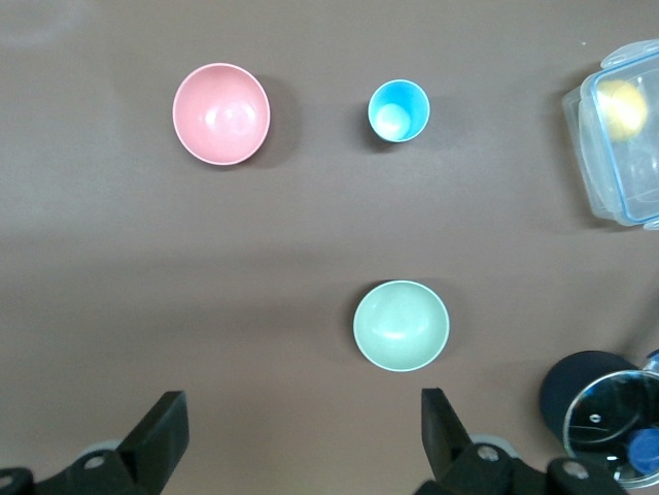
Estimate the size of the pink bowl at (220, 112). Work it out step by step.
Physical size ≈ 13.5 cm
Edges: (221, 63), (221, 164)
Apparent size = 164 − 63 = 101 px
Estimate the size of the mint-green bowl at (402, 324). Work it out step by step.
Physical size ≈ 14.0 cm
Edges: (353, 326), (449, 326)
Apparent size = 449 − 353 = 96 px
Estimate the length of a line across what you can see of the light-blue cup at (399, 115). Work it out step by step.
Physical size ≈ 8.8 cm
Edges: (399, 79), (399, 141)
Apparent size = 141 − 79 = 62 px
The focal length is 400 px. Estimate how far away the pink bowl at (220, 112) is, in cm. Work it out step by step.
Depth = focal length × physical size ÷ apparent size = 400 × 13.5 ÷ 101 = 53.5 cm
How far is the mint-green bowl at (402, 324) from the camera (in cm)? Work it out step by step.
Depth = focal length × physical size ÷ apparent size = 400 × 14.0 ÷ 96 = 58.3 cm
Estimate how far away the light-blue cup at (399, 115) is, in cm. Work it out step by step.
Depth = focal length × physical size ÷ apparent size = 400 × 8.8 ÷ 62 = 56.8 cm
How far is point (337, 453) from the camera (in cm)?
65.2
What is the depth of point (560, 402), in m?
0.564
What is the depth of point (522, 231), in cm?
59.0
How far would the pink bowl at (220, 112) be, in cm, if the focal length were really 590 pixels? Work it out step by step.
Depth = focal length × physical size ÷ apparent size = 590 × 13.5 ÷ 101 = 78.9 cm
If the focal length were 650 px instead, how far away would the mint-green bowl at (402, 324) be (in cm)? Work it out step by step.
Depth = focal length × physical size ÷ apparent size = 650 × 14.0 ÷ 96 = 94.8 cm
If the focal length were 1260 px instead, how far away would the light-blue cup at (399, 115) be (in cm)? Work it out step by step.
Depth = focal length × physical size ÷ apparent size = 1260 × 8.8 ÷ 62 = 178.8 cm
